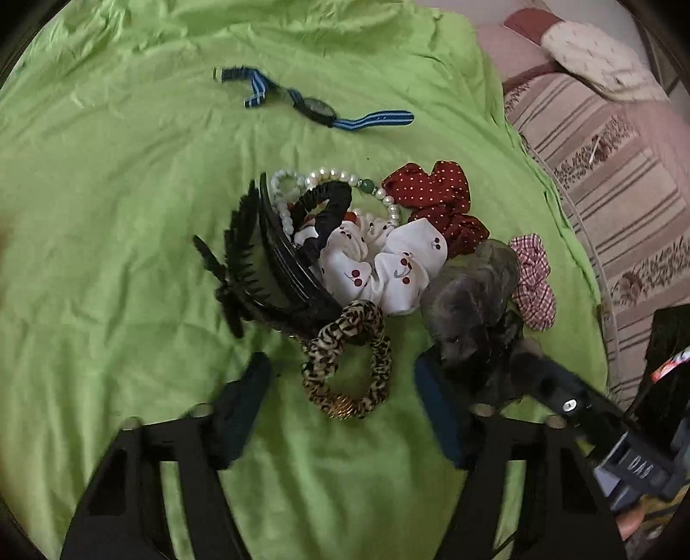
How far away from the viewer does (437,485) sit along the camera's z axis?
0.11 metres

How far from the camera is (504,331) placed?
121 mm

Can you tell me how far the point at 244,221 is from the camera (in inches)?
4.24

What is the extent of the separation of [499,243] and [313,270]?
0.367 feet

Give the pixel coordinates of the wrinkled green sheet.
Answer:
[108, 194]

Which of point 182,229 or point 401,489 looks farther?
point 182,229

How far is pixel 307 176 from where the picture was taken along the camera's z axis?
0.18m

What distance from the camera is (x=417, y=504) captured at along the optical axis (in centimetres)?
10.2

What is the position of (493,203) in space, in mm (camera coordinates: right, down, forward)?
(187, -104, 280)

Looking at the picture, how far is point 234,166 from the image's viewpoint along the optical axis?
15.8 centimetres

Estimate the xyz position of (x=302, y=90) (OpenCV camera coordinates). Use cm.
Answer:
(-4.6, -22.6, 23.9)

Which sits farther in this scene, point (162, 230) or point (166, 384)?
point (162, 230)

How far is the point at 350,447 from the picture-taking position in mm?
112

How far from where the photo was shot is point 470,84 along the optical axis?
33.0cm

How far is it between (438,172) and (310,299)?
0.17m

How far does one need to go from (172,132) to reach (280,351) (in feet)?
0.60

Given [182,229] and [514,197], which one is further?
[514,197]

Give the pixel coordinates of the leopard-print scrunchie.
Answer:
(347, 360)

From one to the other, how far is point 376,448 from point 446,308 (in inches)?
3.07
